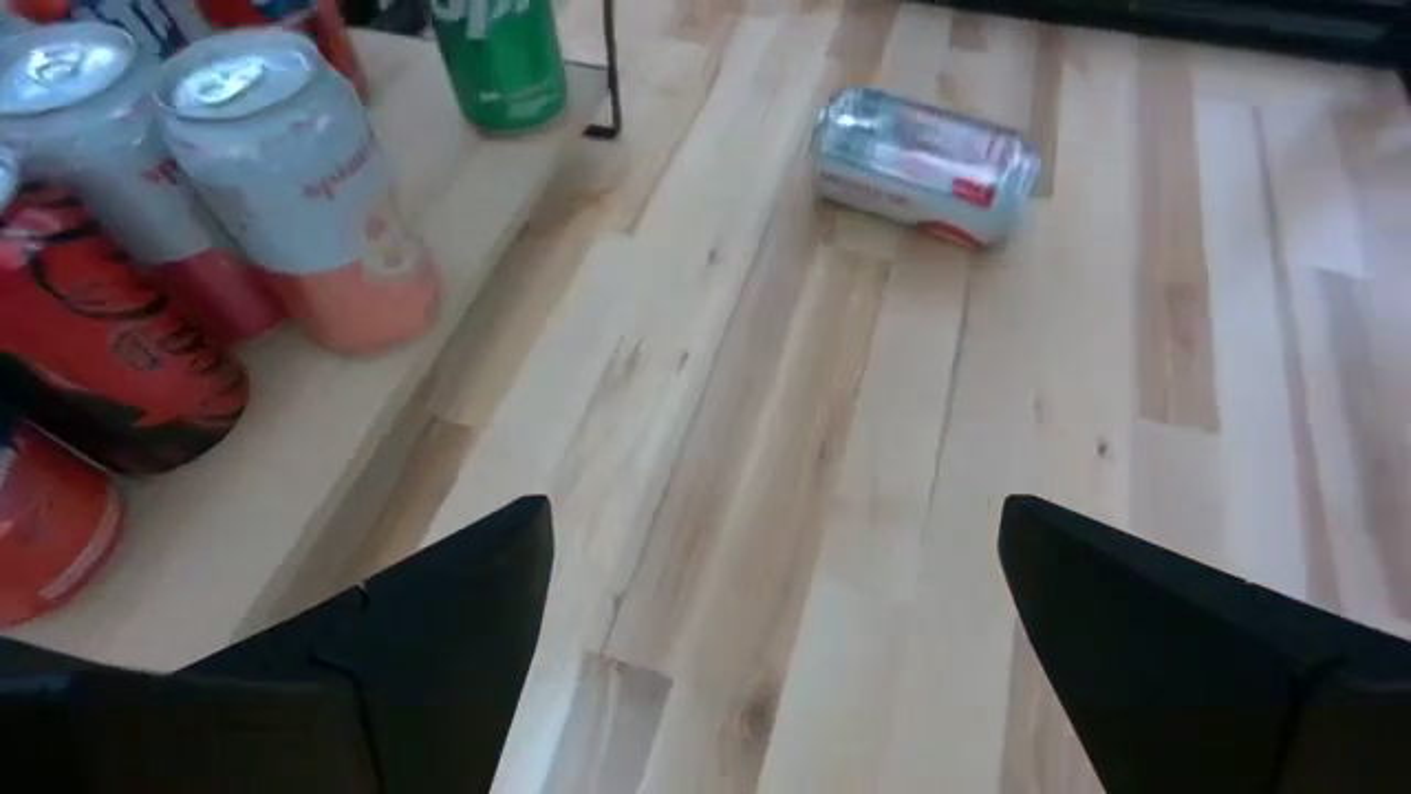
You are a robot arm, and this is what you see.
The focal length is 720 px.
What gripper opening do I need for the silver can at column 918, row 164 (mm)? around 62 mm
What's the distance from my viewpoint to the green aluminium can at column 497, row 36 (mm)? around 365 mm
longest dimension the silver can at column 918, row 164
(Unit: mm) around 123 mm
Which is at a greater distance from the camera, the silver can at column 918, row 164 or the wooden board at column 232, row 517? the silver can
